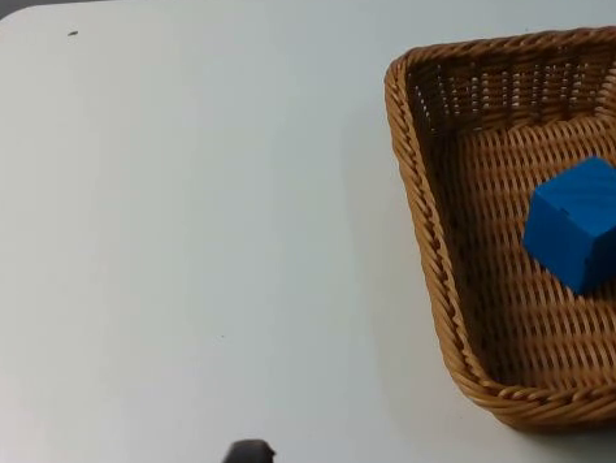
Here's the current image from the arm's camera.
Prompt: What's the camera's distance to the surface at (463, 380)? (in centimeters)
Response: Roughly 39 cm.

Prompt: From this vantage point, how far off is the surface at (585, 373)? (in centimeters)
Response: Around 45 cm.

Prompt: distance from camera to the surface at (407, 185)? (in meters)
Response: That's 0.49 m.

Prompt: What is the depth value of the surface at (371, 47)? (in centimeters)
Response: About 70 cm.

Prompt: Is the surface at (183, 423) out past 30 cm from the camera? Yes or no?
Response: yes

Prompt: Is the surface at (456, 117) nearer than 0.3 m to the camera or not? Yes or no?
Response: no

